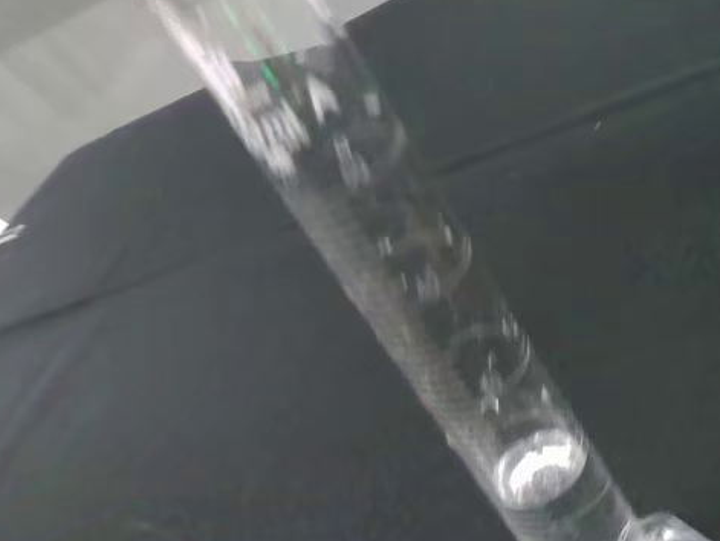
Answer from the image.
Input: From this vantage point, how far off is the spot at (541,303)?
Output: Looks like 37.5 cm.
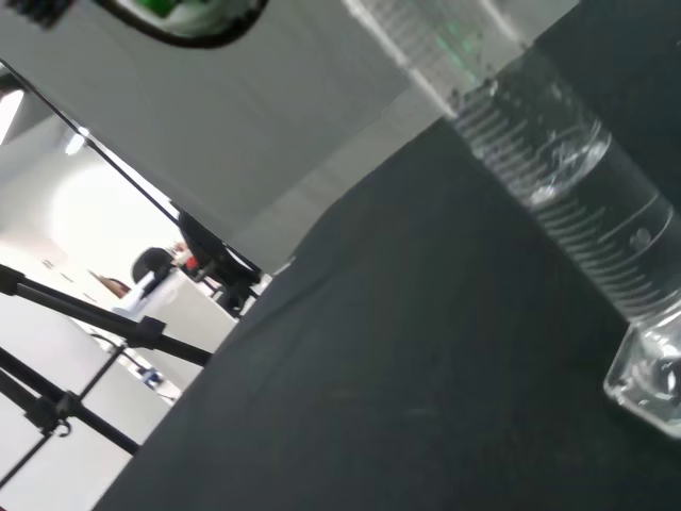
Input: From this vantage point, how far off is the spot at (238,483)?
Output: Looks like 38.1 cm.
